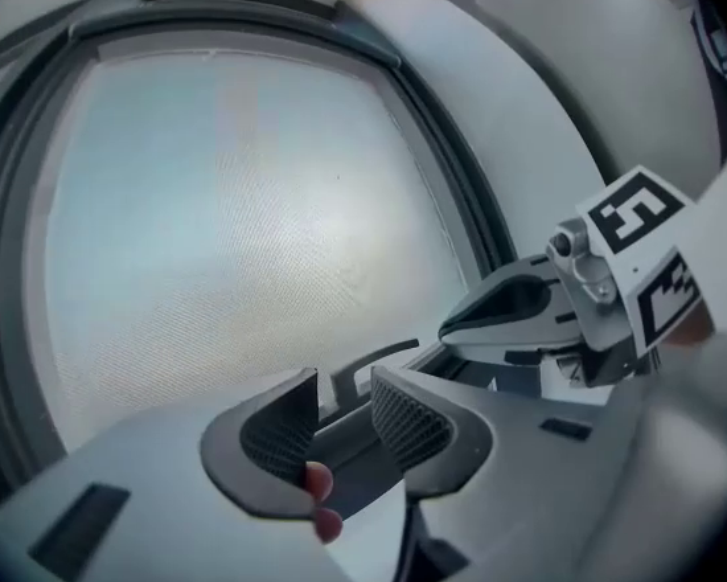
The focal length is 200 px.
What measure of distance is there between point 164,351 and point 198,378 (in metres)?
0.04

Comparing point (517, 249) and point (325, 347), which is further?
point (517, 249)

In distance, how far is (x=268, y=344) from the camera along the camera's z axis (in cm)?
20.3

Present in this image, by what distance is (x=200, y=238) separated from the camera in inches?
6.65

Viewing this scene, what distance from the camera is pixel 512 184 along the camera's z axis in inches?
14.93

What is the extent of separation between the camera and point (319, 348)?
23.8 centimetres

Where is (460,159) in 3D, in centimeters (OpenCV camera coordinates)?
(25.2, -32.4, 42.1)

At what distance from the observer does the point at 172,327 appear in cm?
14.5

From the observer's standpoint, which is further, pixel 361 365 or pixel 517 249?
pixel 517 249

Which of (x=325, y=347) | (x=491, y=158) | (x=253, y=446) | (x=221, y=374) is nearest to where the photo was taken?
(x=253, y=446)

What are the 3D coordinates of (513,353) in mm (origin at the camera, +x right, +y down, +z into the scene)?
(87, 37, 102)

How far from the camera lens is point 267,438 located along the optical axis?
0.230 ft

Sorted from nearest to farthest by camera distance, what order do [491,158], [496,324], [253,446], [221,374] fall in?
[253,446] → [496,324] → [221,374] → [491,158]

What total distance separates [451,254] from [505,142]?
12.33 inches

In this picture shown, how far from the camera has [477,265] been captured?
0.42 metres

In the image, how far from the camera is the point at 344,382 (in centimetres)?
23.6

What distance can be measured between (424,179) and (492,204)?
0.18 m

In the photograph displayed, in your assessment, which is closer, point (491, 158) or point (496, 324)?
point (496, 324)

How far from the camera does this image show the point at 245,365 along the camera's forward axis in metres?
0.18

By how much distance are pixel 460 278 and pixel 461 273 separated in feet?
0.07

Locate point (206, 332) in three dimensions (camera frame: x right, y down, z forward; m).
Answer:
(-0.156, 0.045, 0.166)

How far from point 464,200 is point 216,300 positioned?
509mm

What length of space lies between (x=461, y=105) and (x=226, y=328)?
732 mm
